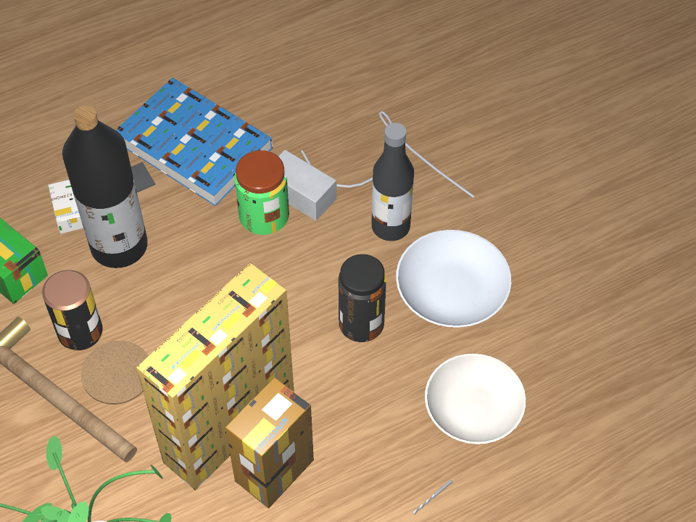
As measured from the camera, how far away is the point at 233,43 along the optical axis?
7.322ft

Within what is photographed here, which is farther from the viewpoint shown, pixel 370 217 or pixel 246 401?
pixel 370 217

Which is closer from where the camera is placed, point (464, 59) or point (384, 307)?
point (384, 307)

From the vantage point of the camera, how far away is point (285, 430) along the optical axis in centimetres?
165.3

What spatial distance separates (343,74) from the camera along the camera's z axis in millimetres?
2195

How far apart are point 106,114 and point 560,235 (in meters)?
0.759

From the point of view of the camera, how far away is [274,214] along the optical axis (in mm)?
1976

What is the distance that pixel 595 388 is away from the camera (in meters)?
1.875

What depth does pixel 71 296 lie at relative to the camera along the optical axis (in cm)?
181.6

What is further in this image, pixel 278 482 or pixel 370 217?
pixel 370 217

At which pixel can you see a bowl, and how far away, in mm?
(453,278), 1971 mm

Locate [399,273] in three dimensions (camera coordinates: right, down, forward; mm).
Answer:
(75, 19, 1944)

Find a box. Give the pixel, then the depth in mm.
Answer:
(216, 371), 1614 mm

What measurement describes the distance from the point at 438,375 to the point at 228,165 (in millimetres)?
484

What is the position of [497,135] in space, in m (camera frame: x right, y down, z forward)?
(0.242, -0.202, 2.124)

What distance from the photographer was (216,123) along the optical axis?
2103 millimetres

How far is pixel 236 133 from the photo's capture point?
6.865 feet

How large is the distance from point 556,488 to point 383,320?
1.116 feet

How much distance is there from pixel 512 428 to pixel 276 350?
348mm
